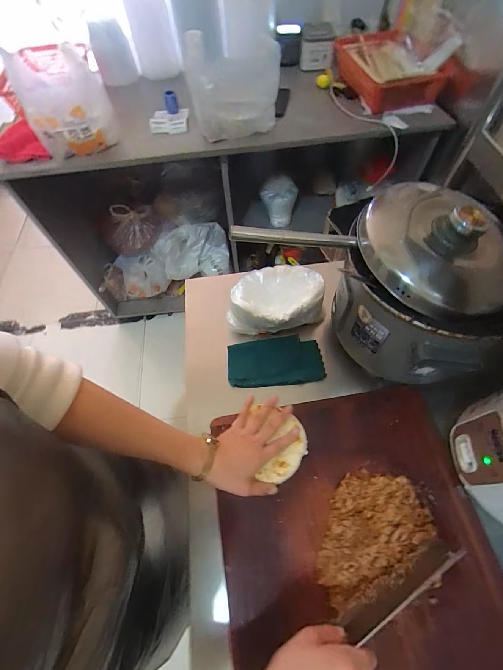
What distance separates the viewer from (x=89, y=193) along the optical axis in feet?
4.20

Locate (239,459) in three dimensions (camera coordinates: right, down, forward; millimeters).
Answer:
(-18, 179, 430)

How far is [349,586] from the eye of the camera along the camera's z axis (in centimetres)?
40.0

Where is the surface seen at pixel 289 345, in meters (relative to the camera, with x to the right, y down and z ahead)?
(0.078, 0.022, 0.618)

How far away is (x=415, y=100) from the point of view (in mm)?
861

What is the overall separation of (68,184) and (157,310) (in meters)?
0.65

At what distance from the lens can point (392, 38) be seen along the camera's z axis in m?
0.97

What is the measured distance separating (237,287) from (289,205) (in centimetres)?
72.1

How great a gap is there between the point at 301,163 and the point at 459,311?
97.1 cm

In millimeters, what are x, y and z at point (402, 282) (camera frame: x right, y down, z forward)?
(191, -66, 379)

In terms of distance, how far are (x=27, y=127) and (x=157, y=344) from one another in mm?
1042

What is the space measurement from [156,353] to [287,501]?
1350 millimetres

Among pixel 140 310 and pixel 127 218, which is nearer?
pixel 127 218

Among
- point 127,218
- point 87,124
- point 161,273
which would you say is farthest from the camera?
point 161,273

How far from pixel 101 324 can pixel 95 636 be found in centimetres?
146.2

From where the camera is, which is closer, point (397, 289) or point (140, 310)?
point (397, 289)

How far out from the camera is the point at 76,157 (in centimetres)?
81.7

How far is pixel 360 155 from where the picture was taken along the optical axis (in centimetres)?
105.0

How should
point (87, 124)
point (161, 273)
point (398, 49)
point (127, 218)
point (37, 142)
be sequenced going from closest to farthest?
point (87, 124) → point (37, 142) → point (398, 49) → point (127, 218) → point (161, 273)

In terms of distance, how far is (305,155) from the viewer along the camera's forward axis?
3.567 ft

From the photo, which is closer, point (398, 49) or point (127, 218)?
point (398, 49)

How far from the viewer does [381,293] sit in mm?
391

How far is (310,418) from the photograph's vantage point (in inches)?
20.83
